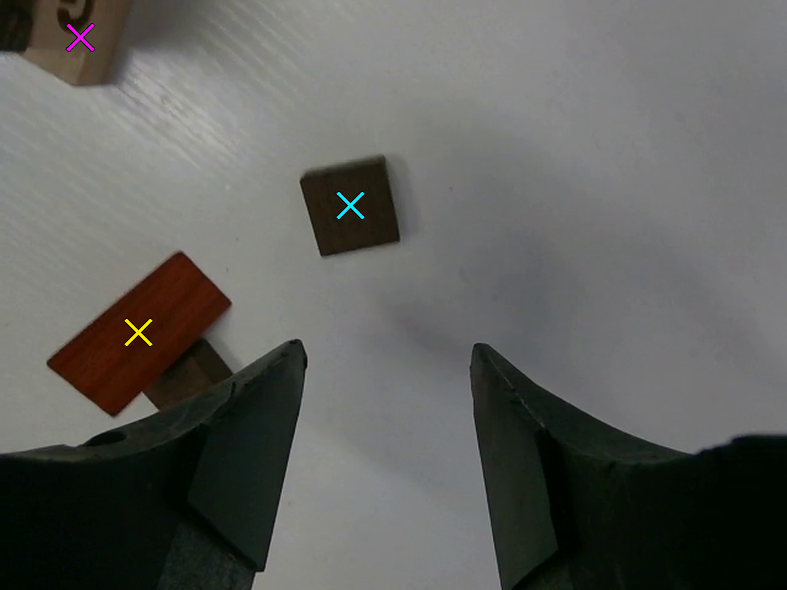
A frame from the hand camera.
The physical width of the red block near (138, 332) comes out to 30mm.
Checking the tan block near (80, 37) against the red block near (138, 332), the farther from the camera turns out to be the red block.
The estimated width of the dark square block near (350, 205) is 30mm.
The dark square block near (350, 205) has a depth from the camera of 167mm.
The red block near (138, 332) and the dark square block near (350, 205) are 91mm apart.
